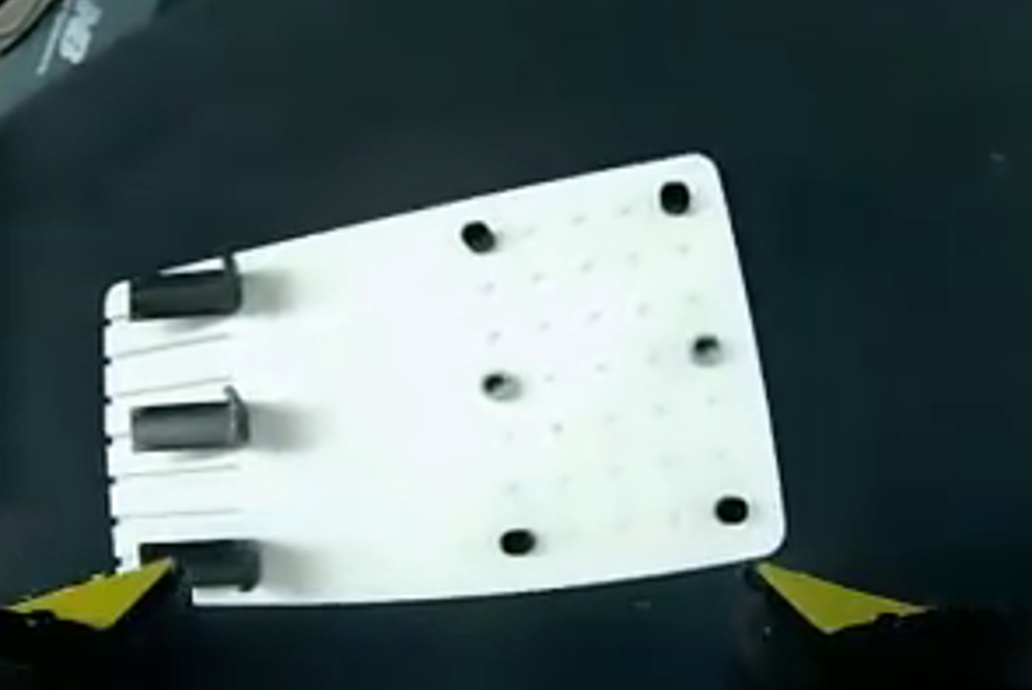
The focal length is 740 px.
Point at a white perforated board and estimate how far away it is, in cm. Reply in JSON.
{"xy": [386, 474], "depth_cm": 29.1}
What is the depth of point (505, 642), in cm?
27.0
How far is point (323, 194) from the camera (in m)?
0.34
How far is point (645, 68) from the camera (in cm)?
30.9
